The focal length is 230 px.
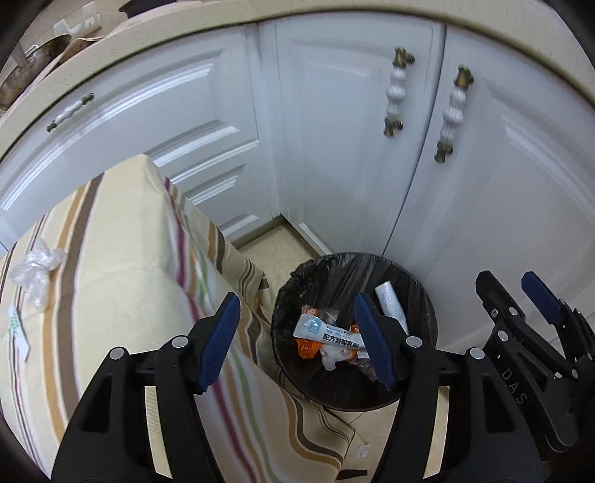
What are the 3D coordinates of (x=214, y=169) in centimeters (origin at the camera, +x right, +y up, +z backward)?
(-21.2, 18.1, -53.6)

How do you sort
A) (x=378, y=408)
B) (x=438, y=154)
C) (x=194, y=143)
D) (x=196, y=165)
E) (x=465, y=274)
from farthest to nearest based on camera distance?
(x=196, y=165), (x=194, y=143), (x=465, y=274), (x=378, y=408), (x=438, y=154)

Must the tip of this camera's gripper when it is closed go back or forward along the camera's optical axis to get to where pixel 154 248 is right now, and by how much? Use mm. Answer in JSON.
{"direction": "forward", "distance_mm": 22}

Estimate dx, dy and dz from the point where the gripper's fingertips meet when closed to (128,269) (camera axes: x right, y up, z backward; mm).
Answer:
(-122, 13, -2)

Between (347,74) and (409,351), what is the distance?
349mm

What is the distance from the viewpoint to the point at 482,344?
0.926ft

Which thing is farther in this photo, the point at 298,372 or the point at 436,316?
the point at 436,316

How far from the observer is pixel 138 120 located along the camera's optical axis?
1.080 feet

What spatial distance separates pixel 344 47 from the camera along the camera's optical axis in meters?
0.237

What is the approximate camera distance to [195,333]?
0.079 m

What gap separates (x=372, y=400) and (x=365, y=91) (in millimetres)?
449

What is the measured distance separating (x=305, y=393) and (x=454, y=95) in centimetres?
39.7

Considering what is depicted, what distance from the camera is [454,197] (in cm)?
24.0

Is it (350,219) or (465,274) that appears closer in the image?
(465,274)

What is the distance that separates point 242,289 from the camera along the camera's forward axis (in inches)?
19.63

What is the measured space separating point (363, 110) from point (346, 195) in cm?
18.6

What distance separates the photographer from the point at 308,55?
0.974 feet

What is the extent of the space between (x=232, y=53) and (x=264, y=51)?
7.1cm

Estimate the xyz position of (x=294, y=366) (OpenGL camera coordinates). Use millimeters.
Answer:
(-6, -192, -312)

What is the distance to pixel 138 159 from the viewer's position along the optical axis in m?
0.240

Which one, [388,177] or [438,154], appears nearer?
[438,154]

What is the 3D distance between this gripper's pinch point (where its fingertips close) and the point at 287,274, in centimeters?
65.8

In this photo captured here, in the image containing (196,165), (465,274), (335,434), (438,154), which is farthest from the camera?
(196,165)

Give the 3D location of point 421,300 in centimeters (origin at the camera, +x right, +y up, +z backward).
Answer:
(21.2, -10.3, -34.6)

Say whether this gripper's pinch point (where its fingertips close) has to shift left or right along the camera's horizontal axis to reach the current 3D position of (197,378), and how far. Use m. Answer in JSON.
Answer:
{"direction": "left", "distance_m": 0.031}

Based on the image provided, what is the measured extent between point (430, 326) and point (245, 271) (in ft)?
1.300

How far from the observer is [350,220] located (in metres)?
0.477
